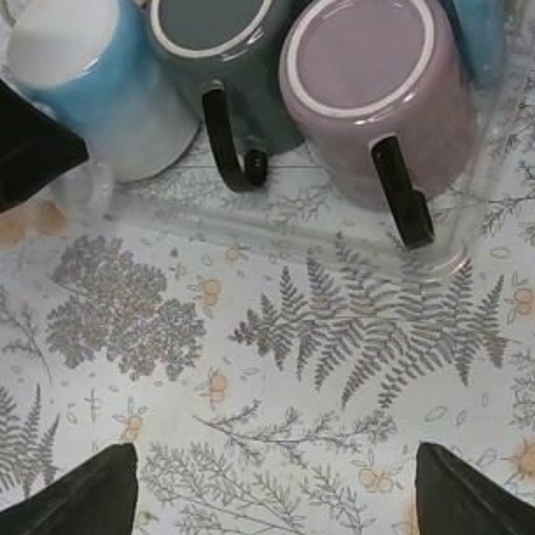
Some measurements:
Operator: Panning which way, left or right, would carry the mug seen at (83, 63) out of view before it ever reaches the centre?
Robot: Right
Operator: Counting pixel columns from the left edge, does the mug come after the middle column?
Robot: No
